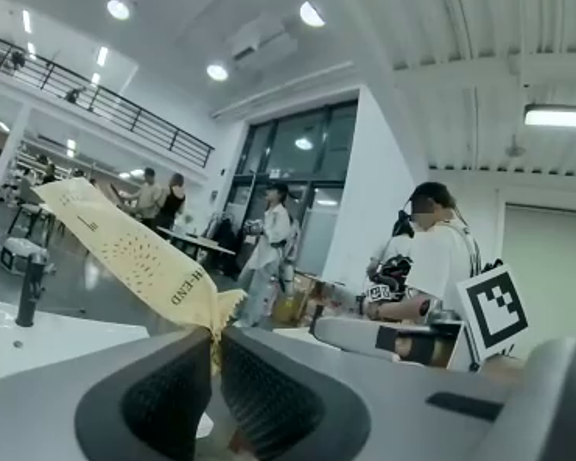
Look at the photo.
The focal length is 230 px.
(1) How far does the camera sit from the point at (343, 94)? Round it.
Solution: Around 4.87 m
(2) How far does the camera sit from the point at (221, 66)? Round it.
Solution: Around 5.18 m
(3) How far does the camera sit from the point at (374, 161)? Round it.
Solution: Around 4.06 m
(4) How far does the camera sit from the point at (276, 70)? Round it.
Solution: Around 5.41 m
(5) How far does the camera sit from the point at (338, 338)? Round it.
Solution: Around 0.23 m
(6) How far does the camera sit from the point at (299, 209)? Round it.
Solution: Around 5.08 m
